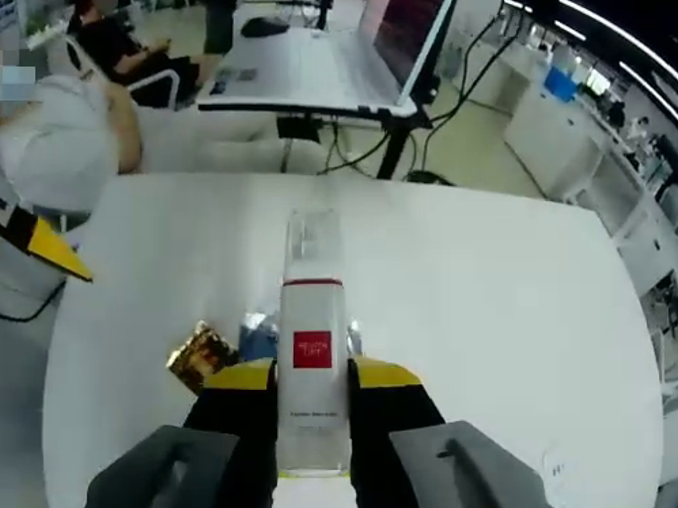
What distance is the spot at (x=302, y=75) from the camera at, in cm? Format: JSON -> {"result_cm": 32.5}
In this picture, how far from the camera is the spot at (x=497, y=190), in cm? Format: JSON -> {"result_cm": 179.8}
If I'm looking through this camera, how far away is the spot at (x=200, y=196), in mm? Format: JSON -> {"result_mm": 342}
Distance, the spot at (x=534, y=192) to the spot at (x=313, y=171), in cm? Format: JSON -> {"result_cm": 211.4}
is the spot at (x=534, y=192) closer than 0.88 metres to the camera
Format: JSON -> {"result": false}
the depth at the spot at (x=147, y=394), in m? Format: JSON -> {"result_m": 0.201}
